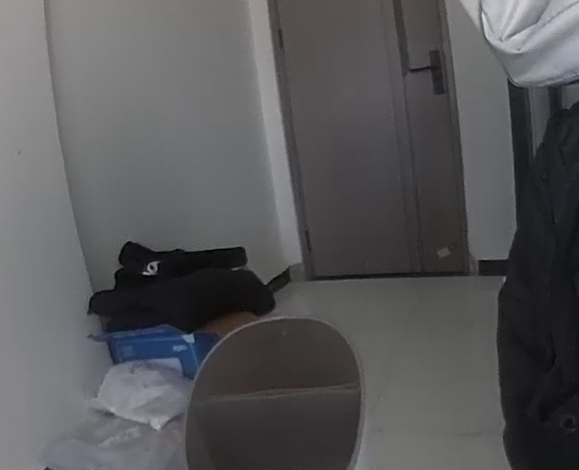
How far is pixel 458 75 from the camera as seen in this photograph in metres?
2.32

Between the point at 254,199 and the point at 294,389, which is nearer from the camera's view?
the point at 294,389

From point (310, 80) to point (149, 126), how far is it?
1.06m

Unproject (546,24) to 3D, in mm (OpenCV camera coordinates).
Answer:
(209, -197, 404)

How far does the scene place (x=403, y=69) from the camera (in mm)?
2420

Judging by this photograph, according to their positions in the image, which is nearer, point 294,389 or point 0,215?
point 294,389

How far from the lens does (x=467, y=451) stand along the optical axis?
1085 mm

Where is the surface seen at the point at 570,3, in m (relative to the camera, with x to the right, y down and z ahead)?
(0.222, -0.213, 0.381)

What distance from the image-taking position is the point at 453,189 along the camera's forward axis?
245.5cm

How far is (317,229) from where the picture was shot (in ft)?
9.08

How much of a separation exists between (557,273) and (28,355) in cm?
120.5

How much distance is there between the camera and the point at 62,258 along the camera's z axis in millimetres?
1355

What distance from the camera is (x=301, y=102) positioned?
8.690 feet

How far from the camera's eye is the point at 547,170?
45.2cm

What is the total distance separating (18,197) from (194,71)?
1.05 metres

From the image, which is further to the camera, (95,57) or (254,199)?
(254,199)

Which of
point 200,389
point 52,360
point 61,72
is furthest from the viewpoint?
point 61,72

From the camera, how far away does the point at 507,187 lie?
7.695ft

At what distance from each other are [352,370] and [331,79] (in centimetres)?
242.6

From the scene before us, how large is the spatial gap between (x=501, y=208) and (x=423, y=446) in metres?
1.55

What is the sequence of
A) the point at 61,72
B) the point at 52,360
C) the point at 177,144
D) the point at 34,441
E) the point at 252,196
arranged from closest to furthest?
the point at 34,441
the point at 52,360
the point at 61,72
the point at 177,144
the point at 252,196

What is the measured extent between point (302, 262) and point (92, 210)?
4.783 feet

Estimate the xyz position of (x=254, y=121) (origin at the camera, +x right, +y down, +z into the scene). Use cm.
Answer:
(-17.8, -55.6, 256.1)
